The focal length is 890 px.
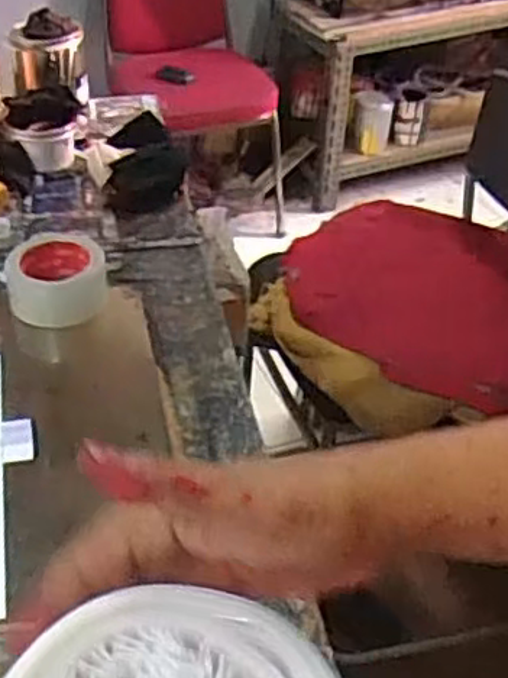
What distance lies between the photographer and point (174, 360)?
87.5 cm

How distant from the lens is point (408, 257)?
1348 millimetres

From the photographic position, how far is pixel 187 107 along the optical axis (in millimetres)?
2292

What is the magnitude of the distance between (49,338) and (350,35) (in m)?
1.859

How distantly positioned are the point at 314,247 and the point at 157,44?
4.883 feet

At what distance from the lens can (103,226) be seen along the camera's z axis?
105.9 centimetres

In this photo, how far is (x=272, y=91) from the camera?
7.596ft

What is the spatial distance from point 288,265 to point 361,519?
3.306 feet

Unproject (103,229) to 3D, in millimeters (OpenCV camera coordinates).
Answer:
(-184, -134, 1055)

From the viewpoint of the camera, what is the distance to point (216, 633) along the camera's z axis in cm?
35.3

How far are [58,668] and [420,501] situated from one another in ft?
0.507

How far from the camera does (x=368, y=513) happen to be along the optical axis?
36.0cm

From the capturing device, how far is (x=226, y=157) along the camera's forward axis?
2.757 metres

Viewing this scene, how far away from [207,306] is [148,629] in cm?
61.9

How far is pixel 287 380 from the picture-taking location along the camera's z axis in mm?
1228

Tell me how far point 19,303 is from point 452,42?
2.129m

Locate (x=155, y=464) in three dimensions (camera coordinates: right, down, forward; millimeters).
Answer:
(-38, 46, 333)

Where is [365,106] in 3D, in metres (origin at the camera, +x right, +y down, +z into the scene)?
(0.326, -0.702, 2.675)
